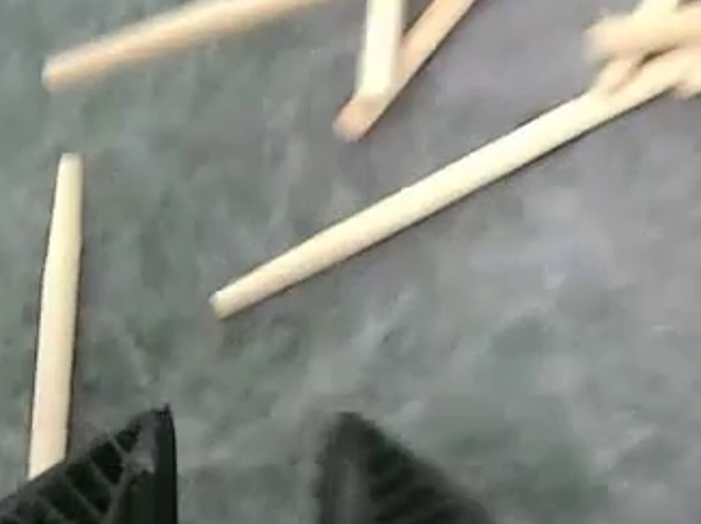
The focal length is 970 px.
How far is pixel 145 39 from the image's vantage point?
18.2 cm

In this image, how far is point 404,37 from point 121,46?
5.3 cm

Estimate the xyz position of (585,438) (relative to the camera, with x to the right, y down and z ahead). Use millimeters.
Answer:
(39, 30, 167)

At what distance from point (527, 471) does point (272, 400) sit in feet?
0.145

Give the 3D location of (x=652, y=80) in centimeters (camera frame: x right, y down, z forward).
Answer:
(5.3, -3.2, 18.0)

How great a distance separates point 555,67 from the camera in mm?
184

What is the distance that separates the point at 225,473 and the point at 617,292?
74mm

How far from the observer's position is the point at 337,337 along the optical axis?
17.0 cm

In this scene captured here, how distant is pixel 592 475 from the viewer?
6.51 inches

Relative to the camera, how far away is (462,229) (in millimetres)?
175

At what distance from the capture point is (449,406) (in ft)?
0.549

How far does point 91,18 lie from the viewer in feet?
0.600

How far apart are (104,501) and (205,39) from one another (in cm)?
10.0

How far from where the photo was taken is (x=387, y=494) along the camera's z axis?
114mm

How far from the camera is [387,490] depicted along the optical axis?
115mm

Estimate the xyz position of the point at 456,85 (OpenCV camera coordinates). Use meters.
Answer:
(0.019, -0.032, 0.182)

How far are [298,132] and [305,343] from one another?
0.039 metres
